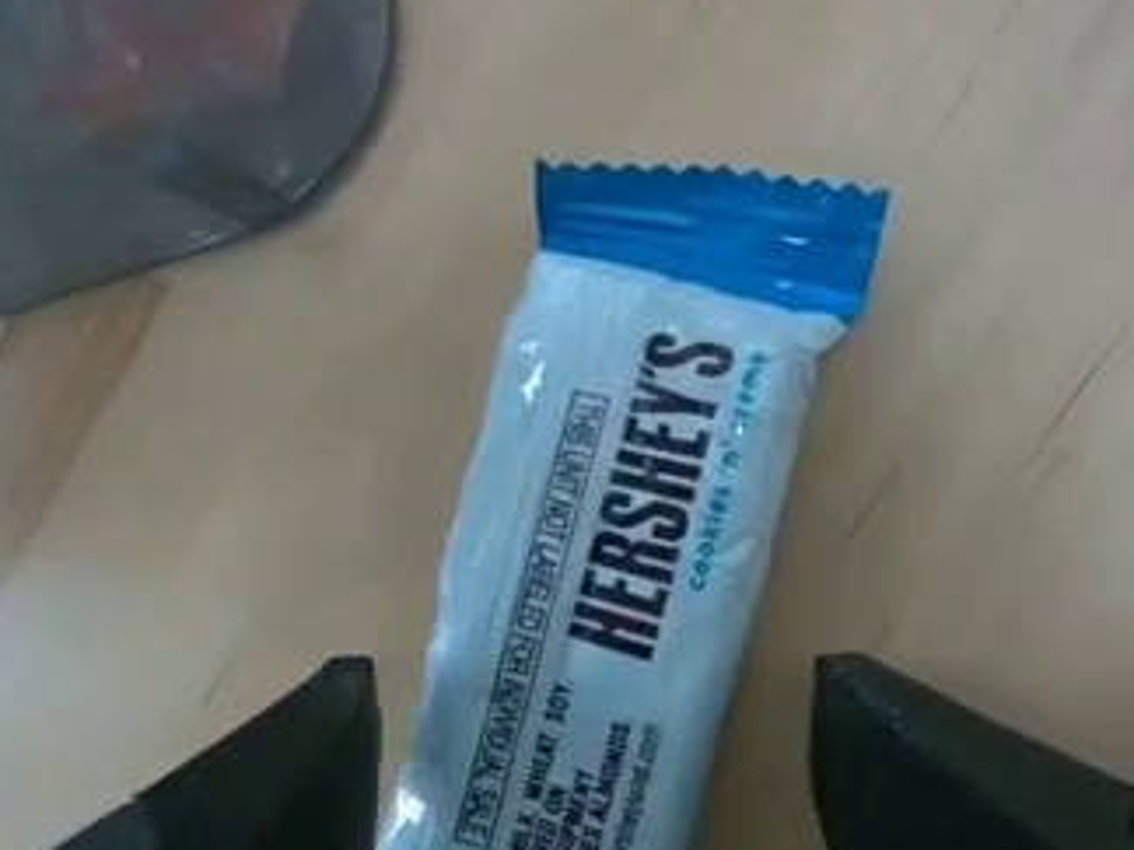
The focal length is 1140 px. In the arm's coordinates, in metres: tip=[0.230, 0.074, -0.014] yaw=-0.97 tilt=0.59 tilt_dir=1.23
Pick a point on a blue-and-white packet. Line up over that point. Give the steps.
Blue-and-white packet: pixel (628, 617)
Going straight down, the gripper lands at: (604, 704)
Error right in the image ≈ 0.007 m
Error up in the image ≈ 0.009 m
Image right, in the arm's axes = (cos(yaw), sin(yaw)) = (cos(-0.97), sin(-0.97)) = (0.565, -0.825)
Image up, in the arm's axes = (-sin(yaw), cos(yaw)) = (0.825, 0.565)
Move = error right · image right + error up · image up = 0.007 · (0.565, -0.825) + 0.009 · (0.825, 0.565) = (0.011, -0.001) m
Goal = tip + move = (0.230, 0.074) + (0.011, -0.001) = (0.241, 0.073) m
Distance to move = √(0.011² + (-0.001)²) = 0.011 m
Already lined up (within 0.02 m)? 0.011 < 0.02, so yes
